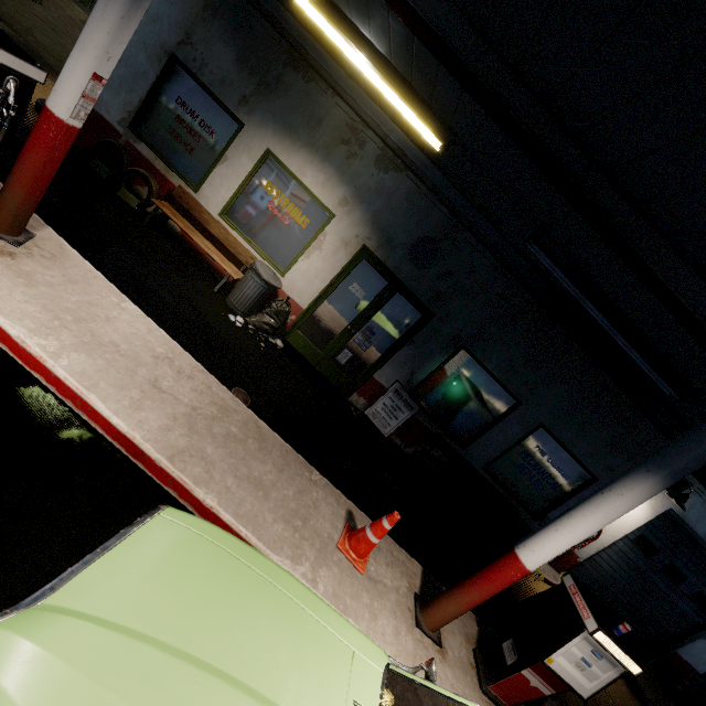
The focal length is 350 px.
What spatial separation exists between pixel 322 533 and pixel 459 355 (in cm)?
448

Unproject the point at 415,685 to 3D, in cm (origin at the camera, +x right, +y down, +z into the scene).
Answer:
(38, 202, 214)

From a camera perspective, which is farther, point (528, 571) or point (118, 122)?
point (118, 122)

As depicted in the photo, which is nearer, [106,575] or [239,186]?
[106,575]

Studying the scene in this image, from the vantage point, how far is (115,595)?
63.7 inches

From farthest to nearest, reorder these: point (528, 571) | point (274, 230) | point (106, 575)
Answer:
point (274, 230), point (528, 571), point (106, 575)

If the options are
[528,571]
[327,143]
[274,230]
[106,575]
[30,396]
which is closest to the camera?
[106,575]

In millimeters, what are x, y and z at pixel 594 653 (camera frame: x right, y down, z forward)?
(2411, 3007, 3531)

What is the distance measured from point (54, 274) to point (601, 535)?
1166cm

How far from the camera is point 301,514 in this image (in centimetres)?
385

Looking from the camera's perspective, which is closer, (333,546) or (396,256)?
(333,546)

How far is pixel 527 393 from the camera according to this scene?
23.1 ft

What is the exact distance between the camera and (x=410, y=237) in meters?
6.58

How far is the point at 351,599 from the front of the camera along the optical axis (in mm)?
3504

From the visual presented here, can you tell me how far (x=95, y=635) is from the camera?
144 cm

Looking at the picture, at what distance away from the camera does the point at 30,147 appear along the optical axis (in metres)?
3.29

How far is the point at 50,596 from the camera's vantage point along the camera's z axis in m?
1.51

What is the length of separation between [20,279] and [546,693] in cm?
682

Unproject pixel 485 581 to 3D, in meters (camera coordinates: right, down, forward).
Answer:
(1.40, 2.42, 3.72)

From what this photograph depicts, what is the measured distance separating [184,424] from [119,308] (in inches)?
66.5

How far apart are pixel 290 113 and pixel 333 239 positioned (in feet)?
7.54

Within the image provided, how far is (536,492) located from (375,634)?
562 cm

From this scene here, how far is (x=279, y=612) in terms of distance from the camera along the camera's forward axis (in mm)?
2020
